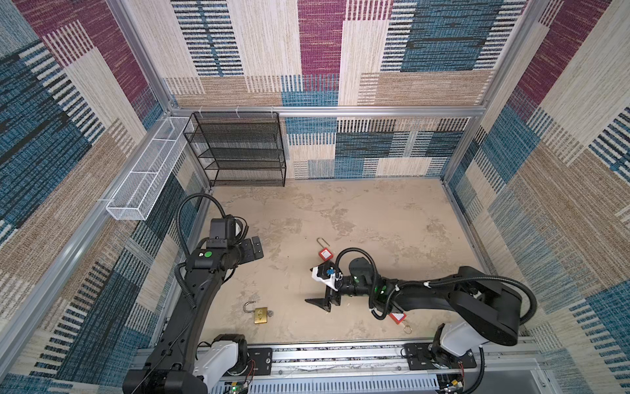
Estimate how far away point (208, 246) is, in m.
0.589
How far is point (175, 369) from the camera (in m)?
0.382
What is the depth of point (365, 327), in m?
0.804
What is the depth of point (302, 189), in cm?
120.4
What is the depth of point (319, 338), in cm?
78.3
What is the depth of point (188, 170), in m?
1.109
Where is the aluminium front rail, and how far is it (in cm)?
(301, 365), 73.5 cm
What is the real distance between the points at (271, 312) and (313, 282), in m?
0.257
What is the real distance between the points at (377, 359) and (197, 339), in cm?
55.5
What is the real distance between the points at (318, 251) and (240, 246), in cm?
35.9
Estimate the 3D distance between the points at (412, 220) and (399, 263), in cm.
23.3
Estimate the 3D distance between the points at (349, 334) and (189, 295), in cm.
53.1
